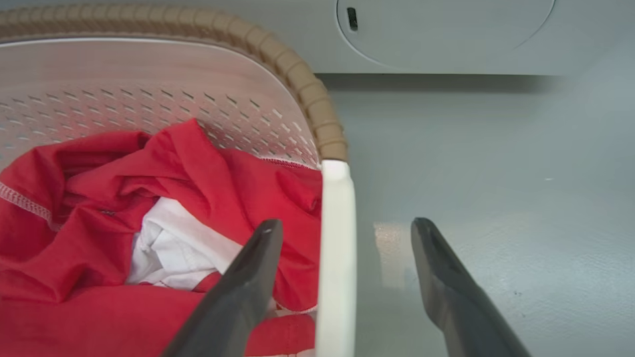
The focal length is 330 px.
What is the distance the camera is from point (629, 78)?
0.205 metres

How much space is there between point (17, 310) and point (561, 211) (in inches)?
12.63

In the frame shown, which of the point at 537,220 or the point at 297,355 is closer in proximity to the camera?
the point at 297,355

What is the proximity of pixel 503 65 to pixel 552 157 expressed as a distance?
0.070 meters

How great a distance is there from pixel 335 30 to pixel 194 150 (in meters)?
0.108

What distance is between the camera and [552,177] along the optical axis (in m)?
0.205

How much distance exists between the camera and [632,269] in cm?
17.6

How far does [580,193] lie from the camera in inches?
7.76

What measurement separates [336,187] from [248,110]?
3.72 inches

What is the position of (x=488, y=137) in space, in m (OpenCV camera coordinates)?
(0.120, -0.029, 0.224)

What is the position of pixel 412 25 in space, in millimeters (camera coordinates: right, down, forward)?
(58, -93, 206)

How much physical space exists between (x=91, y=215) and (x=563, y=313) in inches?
11.16

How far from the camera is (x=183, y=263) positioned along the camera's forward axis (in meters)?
0.181

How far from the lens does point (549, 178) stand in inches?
8.09

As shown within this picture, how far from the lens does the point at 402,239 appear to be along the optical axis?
221mm

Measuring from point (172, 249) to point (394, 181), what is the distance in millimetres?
146

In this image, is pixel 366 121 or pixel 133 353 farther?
pixel 366 121

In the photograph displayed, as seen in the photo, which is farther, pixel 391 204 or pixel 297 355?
pixel 391 204

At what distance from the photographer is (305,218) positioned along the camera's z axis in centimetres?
15.8

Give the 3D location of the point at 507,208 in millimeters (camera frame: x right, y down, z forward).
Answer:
(128, 19, 208)

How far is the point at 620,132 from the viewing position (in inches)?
7.84
